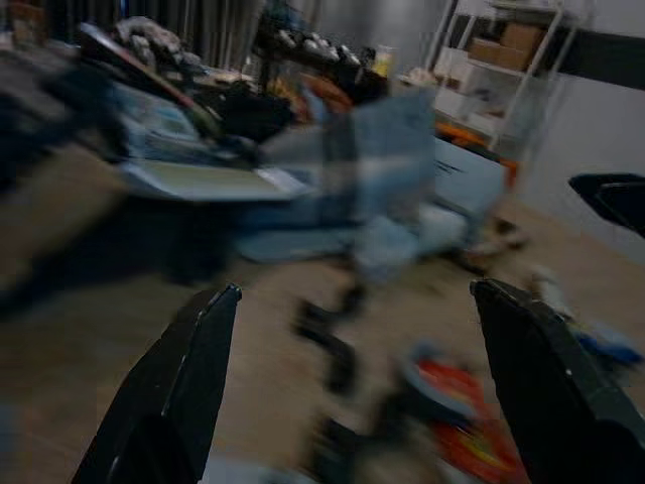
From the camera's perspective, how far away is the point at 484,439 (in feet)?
0.671

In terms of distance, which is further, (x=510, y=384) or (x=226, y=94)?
(x=226, y=94)

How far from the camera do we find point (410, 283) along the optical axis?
334mm

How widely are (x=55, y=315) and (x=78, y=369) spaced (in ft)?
0.138

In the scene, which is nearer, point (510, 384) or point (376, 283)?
point (510, 384)

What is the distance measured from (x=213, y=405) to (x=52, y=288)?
0.610 feet

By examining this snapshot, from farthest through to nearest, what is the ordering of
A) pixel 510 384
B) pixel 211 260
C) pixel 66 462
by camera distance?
1. pixel 211 260
2. pixel 66 462
3. pixel 510 384

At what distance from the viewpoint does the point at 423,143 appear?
1.225ft

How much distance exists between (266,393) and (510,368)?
0.138 m

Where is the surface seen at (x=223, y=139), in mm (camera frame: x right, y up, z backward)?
(-105, 100, -416)

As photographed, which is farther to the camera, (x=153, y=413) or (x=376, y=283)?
(x=376, y=283)

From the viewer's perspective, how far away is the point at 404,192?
37.8 centimetres

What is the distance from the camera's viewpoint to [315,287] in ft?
0.970

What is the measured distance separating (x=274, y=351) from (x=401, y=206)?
203mm

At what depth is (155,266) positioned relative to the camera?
0.265m

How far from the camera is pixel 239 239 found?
1.061ft

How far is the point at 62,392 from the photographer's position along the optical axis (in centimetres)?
16.9

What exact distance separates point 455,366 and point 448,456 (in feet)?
0.232

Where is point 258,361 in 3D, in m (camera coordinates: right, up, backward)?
(-0.036, -0.065, -0.218)

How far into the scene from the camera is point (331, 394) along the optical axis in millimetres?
208

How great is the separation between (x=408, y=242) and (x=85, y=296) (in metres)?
0.244

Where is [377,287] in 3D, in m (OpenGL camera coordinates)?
(0.038, -0.038, -0.316)

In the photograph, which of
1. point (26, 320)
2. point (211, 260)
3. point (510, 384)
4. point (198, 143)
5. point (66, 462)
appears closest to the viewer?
point (510, 384)
